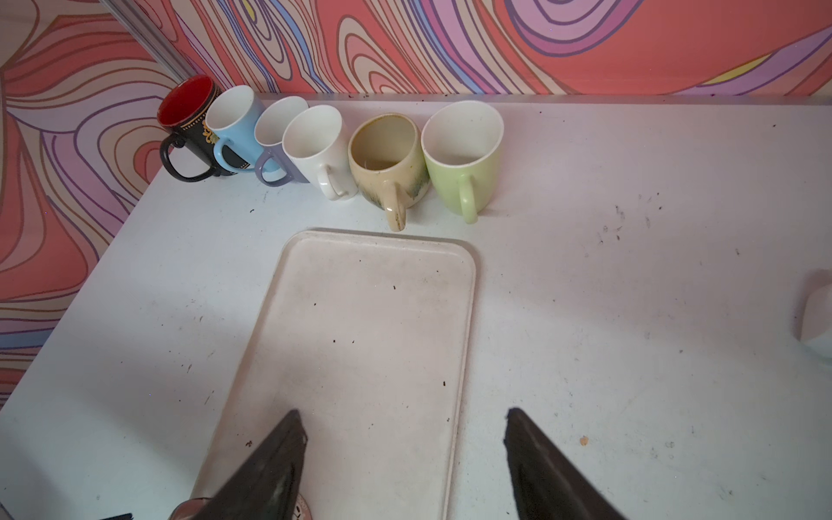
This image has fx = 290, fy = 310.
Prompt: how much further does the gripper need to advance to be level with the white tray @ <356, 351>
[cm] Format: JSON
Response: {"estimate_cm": 19.7}

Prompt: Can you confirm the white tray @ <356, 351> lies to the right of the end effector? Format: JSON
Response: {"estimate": false}

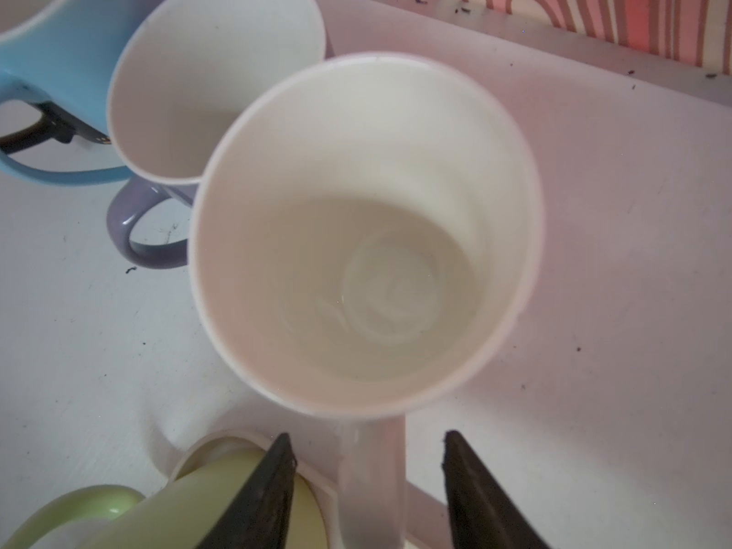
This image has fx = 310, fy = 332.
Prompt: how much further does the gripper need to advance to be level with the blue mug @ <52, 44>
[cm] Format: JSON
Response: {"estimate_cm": 7.6}

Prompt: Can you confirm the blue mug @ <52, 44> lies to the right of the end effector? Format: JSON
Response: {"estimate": false}

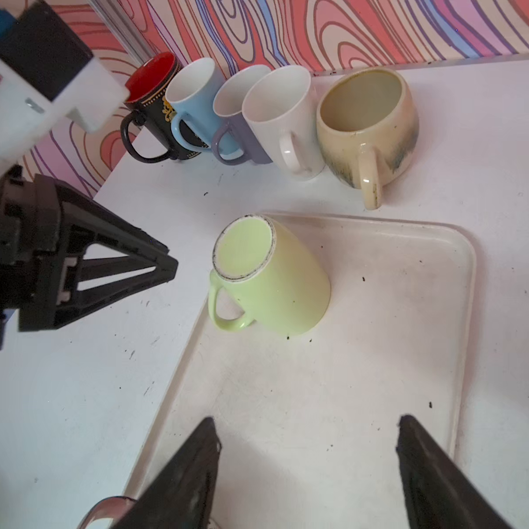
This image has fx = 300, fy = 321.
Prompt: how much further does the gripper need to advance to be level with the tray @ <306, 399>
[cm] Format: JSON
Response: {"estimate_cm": 12.5}

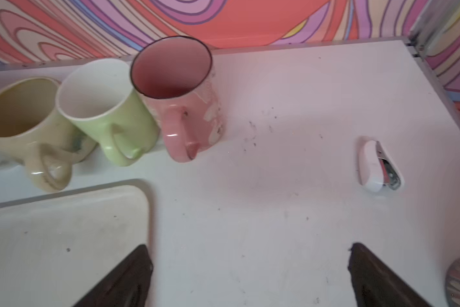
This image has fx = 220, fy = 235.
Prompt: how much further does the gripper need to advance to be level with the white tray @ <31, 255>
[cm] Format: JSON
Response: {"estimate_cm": 10.3}

